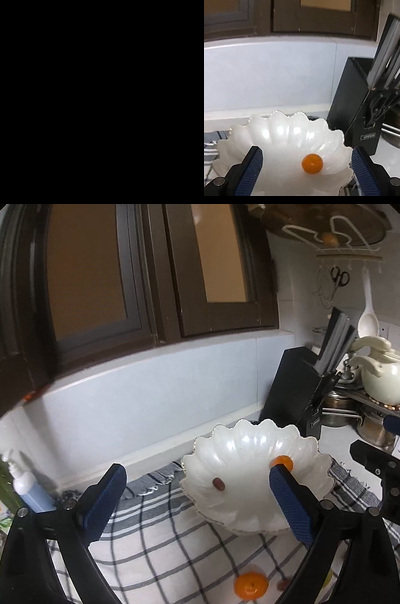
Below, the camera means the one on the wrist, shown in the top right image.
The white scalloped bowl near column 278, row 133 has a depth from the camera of 419 mm.
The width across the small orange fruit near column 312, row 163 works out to 46 mm.
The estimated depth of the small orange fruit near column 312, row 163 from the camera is 327 mm.
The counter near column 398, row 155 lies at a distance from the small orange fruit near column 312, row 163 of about 255 mm.
